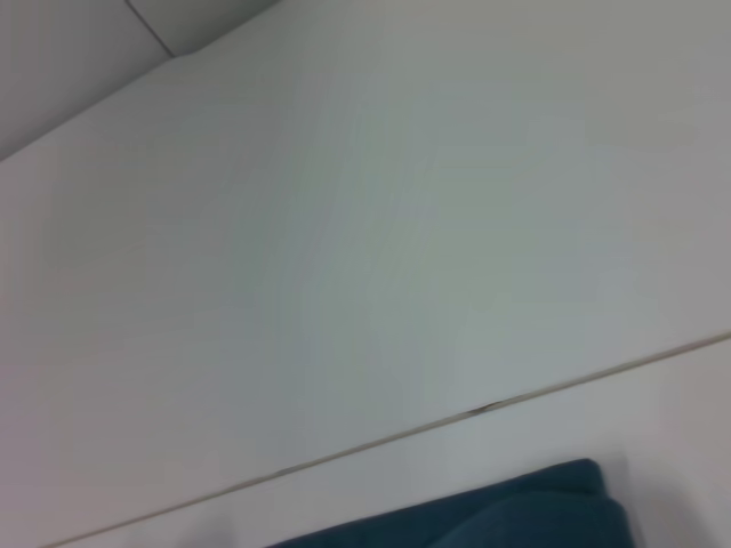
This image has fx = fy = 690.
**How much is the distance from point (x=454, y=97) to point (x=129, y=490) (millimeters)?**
They're about 340 millimeters apart.

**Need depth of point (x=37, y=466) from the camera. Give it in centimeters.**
Maybe 48.1 centimeters.

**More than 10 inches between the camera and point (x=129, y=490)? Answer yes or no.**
yes

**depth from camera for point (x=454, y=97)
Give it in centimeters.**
It's about 50.3 centimeters away.

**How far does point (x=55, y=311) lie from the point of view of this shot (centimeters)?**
The depth is 61.3 centimeters.

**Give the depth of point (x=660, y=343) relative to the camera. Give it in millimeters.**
It's roughly 300 millimeters from the lens.

